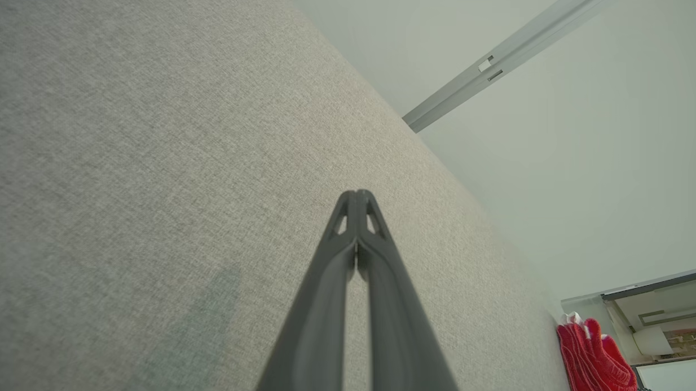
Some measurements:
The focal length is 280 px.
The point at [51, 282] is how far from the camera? roughly 9.7 cm
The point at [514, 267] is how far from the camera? roughly 42.8 cm
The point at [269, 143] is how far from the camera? roughly 18.9 cm
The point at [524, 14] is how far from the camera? roughly 51.8 cm
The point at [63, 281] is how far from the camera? roughly 9.9 cm
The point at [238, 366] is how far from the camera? roughly 12.8 cm
